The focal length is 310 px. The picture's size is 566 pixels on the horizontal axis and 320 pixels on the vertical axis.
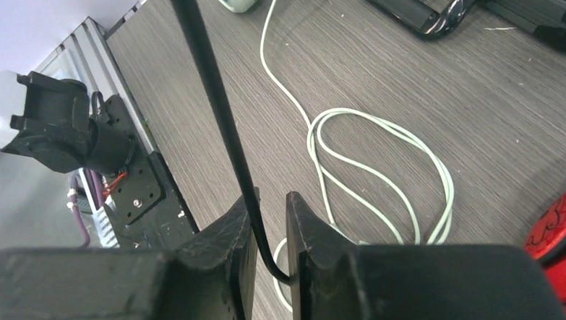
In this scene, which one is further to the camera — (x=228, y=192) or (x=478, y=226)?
(x=228, y=192)

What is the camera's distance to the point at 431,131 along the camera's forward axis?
0.300m

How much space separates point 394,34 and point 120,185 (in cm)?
38.4

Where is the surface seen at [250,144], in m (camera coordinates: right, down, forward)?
(-0.038, -0.018, 0.368)

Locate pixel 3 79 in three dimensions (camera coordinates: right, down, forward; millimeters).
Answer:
(-259, -75, 282)

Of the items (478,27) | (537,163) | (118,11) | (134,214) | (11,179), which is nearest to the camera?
(537,163)

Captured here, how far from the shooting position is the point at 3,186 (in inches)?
20.66

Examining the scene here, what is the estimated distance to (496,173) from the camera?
0.271 metres

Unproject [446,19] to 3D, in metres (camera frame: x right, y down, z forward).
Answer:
(0.153, -0.133, 0.294)

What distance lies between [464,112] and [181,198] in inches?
12.75

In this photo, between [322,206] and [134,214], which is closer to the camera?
[322,206]

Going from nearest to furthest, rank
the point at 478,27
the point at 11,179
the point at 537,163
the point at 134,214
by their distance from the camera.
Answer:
the point at 537,163 → the point at 478,27 → the point at 134,214 → the point at 11,179

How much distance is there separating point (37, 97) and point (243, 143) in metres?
0.212

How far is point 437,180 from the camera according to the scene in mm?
286

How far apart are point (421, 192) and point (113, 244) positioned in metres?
0.373

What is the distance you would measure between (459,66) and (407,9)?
0.078 m

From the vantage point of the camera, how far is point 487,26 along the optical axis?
1.005ft

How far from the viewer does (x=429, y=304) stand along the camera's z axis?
0.102ft

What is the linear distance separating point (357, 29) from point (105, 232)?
0.409 m

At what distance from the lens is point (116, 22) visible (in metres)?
0.600

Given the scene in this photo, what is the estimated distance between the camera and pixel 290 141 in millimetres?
351

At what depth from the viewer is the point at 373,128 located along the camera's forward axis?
12.62 inches

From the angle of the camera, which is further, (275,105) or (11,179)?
(11,179)
